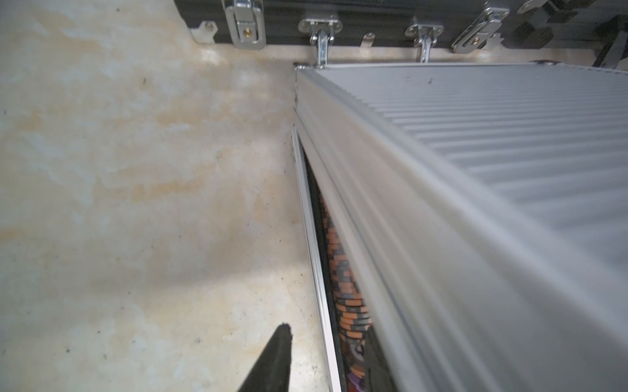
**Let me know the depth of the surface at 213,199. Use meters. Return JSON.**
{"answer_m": 0.162}

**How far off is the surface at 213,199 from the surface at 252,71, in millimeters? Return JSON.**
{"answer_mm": 100}

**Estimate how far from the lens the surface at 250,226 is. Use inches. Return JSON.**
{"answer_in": 6.5}

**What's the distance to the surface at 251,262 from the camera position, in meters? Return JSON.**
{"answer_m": 0.163}

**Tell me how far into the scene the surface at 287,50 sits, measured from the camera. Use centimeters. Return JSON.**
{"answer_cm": 18.3}

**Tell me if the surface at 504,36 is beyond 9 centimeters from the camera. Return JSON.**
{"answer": true}

